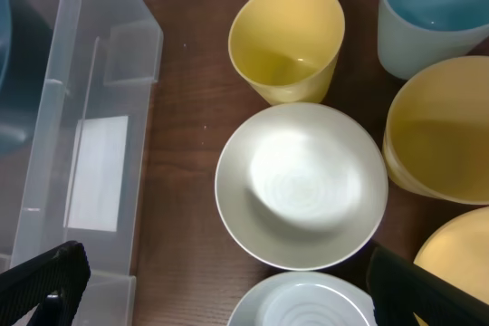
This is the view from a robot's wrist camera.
**Question:** How far do the arm's fingertips sit from the yellow cup at <450, 129>, in inches? Tell me briefly.
**Answer:** Estimated at 8.1 in.

**Question:** How far does the white bowl at <302, 179> sit from the gripper fingertips, in inches? Tell me briefly.
**Answer:** Something like 6.6 in.

**Question:** Could you work out how far sideways the hand must move to line up with the yellow bowl at <466, 254>, in inches? Tell me briefly.
**Answer:** It comes to 6.6 in to the right.

**Question:** Along the approach axis, how far is the yellow bowl at <466, 254> ahead of the jaws, in inches? Tell me briefly.
**Answer:** Roughly 3.4 in.

